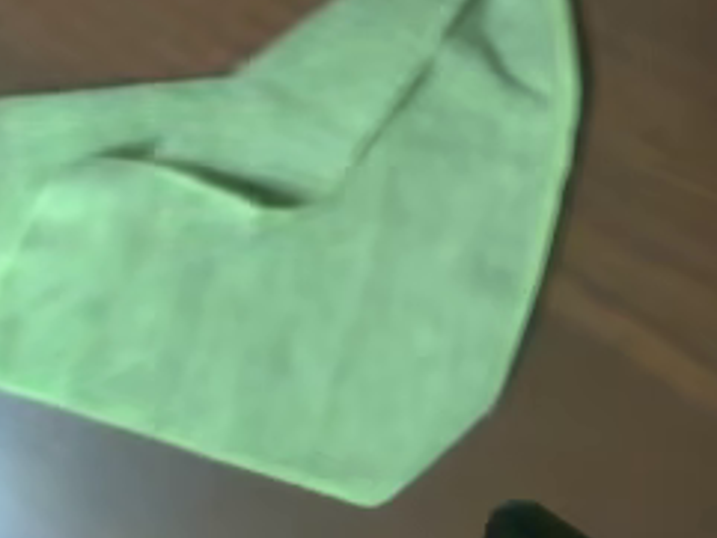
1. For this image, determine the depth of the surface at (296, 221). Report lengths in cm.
42.0 cm.
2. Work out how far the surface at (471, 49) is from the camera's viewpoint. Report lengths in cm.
Around 42.6 cm.
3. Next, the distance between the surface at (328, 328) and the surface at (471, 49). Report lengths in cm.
I get 13.3 cm.
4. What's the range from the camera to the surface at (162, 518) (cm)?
I'd estimate 41.4 cm.
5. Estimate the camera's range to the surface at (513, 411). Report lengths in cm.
About 42.7 cm from the camera.
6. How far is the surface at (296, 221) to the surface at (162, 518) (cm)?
14.1 cm
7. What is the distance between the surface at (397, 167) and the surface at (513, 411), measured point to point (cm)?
Best guess: 11.2 cm.
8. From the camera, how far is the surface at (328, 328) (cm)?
Its depth is about 41.9 cm.
